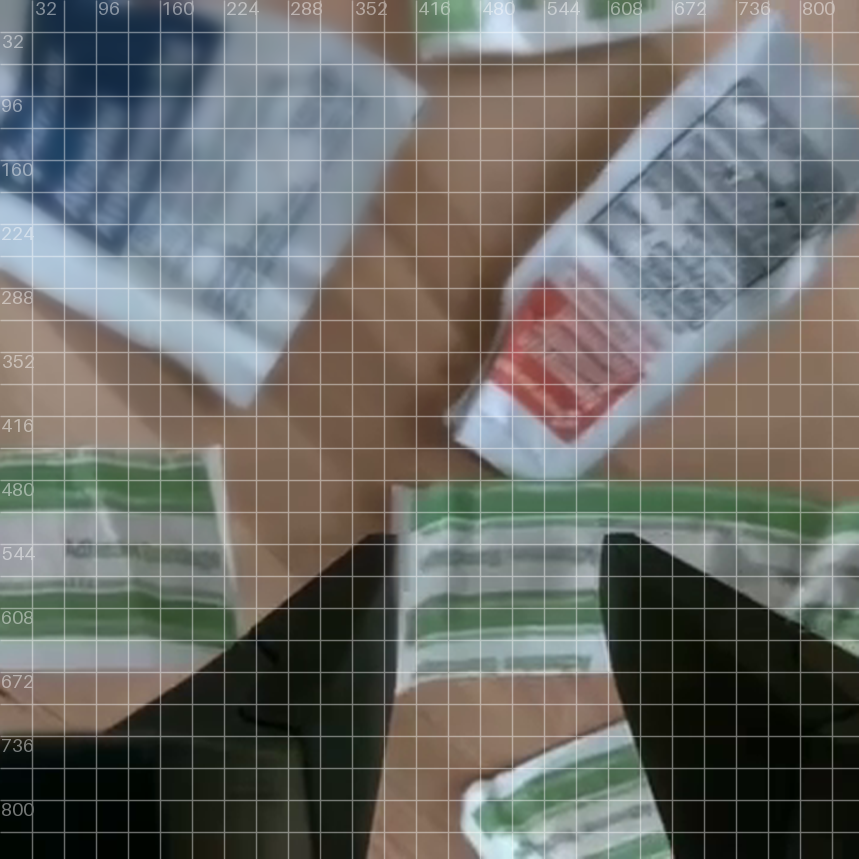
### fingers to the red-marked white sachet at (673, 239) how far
4.8cm

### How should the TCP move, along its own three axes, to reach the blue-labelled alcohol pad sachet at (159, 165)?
left: 4.5cm, up: 5.3cm, forward: 0.4cm

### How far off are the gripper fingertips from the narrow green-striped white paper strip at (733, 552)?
3.7cm

